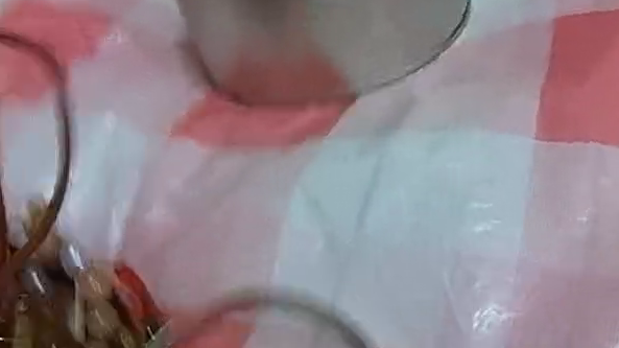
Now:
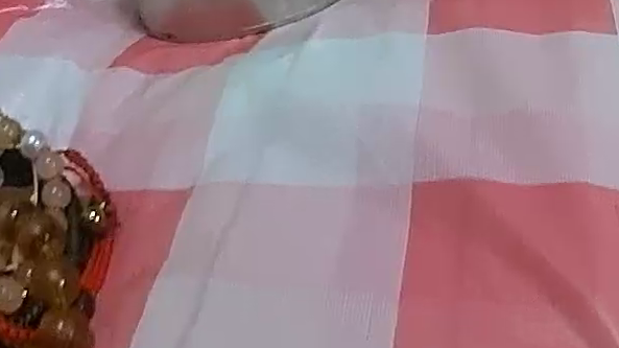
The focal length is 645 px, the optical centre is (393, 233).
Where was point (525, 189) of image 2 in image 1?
out of view
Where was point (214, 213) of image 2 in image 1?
out of view
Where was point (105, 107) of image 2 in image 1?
[164, 187]
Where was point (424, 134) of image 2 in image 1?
[527, 286]
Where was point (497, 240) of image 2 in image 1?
out of view
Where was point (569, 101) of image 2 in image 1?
out of view
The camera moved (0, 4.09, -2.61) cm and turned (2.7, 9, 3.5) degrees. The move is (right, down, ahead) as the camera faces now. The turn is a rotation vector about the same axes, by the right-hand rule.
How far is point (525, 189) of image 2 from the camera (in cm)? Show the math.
Same point in image 1: out of view, so can't triangulate
Estimated depth ≈ 14.5 cm
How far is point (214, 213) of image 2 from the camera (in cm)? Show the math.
Same point in image 1: out of view, so can't triangulate
Estimated depth ≈ 15.3 cm
